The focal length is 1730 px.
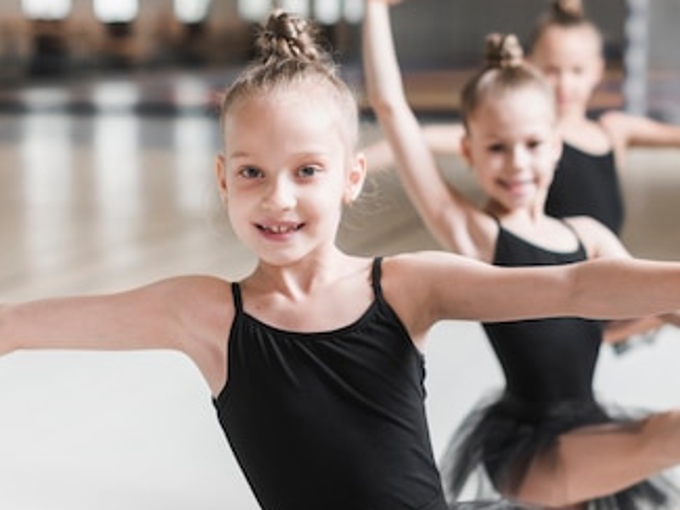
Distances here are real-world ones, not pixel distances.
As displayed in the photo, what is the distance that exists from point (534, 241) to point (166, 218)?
5864mm

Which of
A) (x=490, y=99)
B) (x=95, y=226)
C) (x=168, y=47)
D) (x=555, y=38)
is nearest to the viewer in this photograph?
(x=490, y=99)

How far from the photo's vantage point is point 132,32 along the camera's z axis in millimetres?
22707

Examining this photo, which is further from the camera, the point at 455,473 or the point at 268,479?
the point at 455,473

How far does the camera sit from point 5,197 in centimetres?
917

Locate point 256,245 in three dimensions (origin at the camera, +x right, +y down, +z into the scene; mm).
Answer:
(-86, -10, 1787)

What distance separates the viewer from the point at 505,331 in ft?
8.68

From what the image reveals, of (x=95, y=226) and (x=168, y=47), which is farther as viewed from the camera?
(x=168, y=47)

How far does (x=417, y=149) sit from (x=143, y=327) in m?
0.85

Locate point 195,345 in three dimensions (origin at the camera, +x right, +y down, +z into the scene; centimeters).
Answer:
(-15, 10, 185)

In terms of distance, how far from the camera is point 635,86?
639 inches

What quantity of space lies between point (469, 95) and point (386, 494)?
908mm

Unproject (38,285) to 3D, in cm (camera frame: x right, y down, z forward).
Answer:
(-109, 11, 623)

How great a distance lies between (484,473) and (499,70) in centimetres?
62

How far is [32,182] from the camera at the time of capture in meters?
9.97

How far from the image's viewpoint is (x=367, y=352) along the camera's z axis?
1.81 m

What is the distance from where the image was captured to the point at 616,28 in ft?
71.0

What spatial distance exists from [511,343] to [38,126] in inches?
500

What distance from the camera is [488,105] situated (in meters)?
2.50

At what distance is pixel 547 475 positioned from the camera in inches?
102

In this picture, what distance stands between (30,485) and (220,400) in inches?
68.0

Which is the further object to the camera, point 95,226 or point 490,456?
point 95,226

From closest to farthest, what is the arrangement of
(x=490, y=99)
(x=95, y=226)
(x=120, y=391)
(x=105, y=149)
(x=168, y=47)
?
1. (x=490, y=99)
2. (x=120, y=391)
3. (x=95, y=226)
4. (x=105, y=149)
5. (x=168, y=47)
